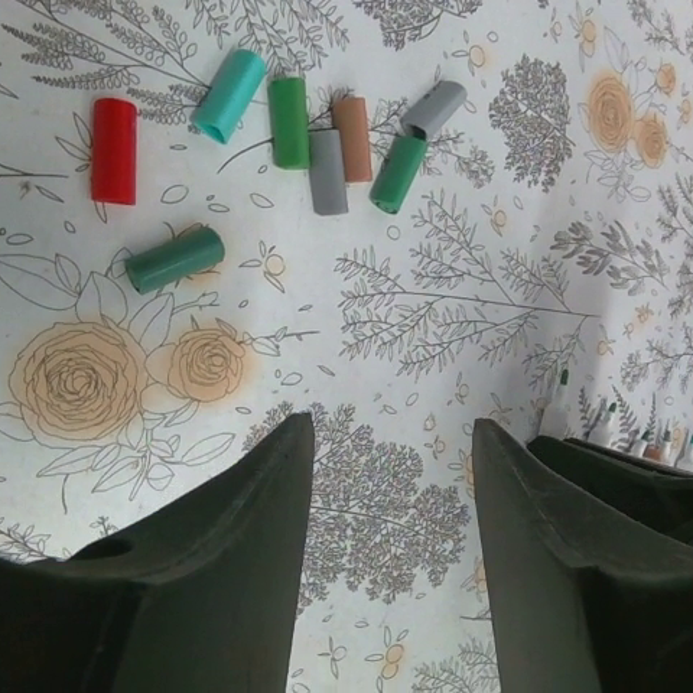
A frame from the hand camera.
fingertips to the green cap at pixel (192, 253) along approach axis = 7.3 cm
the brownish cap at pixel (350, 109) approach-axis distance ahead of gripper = 13.7 cm
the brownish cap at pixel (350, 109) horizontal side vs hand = left
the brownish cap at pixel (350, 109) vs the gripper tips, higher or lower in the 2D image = higher
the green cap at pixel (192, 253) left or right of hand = left
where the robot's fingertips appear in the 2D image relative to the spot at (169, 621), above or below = above
